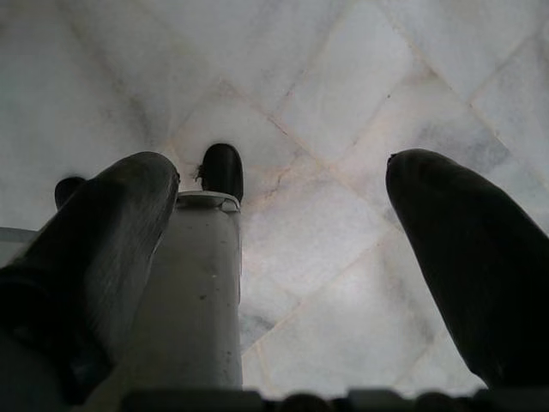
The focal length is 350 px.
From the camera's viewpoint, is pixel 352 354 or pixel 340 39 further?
pixel 352 354

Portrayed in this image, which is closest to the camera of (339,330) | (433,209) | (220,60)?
(433,209)

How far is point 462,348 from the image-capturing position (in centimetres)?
7.4

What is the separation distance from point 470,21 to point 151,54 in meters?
0.547

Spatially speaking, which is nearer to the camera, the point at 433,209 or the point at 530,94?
the point at 433,209

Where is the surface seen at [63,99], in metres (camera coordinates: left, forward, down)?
(0.344, 0.568, -0.165)

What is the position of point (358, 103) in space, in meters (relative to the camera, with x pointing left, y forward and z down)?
(-0.149, 0.611, -0.171)

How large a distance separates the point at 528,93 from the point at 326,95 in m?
0.377

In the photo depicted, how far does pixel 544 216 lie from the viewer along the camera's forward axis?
2.253ft

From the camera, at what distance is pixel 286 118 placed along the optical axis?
0.603m

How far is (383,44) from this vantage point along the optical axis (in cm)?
59.6

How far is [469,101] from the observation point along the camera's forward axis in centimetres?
62.6

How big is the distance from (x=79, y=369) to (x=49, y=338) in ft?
0.036

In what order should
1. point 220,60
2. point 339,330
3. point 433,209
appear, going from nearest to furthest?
point 433,209 < point 220,60 < point 339,330

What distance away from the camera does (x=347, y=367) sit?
0.713m

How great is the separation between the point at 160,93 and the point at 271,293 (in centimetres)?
41.1

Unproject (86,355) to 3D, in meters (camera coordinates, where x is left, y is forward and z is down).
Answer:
(0.037, 0.068, 0.031)

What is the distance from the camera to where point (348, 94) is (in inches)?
23.87

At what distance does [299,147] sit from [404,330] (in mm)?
430

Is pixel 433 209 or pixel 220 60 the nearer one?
pixel 433 209

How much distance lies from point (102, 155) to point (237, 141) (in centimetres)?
22.9

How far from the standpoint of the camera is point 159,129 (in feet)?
1.929

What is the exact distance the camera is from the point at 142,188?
81 mm
